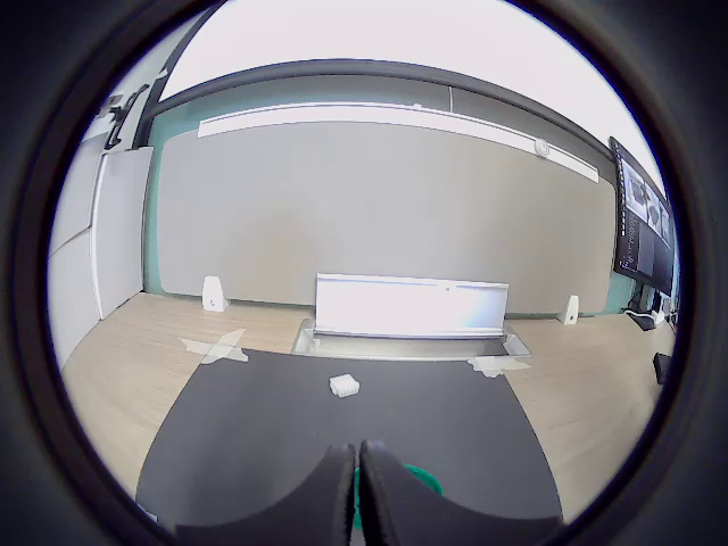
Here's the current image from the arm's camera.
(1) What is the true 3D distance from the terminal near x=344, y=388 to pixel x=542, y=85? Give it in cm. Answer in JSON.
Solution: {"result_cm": 54.8}
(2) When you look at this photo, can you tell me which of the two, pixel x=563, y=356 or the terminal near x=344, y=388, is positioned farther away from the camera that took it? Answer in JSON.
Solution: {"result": "pixel x=563, y=356"}
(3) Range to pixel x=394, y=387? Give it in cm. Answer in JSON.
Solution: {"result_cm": 35.2}
